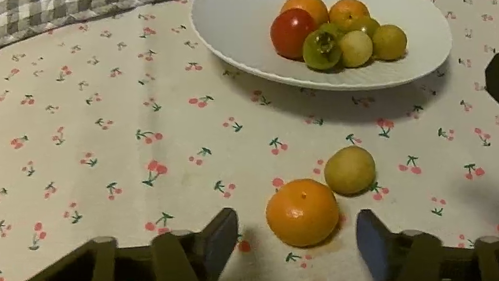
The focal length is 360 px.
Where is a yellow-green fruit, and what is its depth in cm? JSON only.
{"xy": [350, 170], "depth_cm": 19.3}
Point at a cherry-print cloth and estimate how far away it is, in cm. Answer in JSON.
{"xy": [63, 145], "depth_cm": 21.3}
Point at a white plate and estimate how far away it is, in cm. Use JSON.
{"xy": [235, 20], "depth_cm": 28.9}
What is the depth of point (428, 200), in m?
0.20
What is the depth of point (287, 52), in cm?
26.4
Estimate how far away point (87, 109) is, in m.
0.24
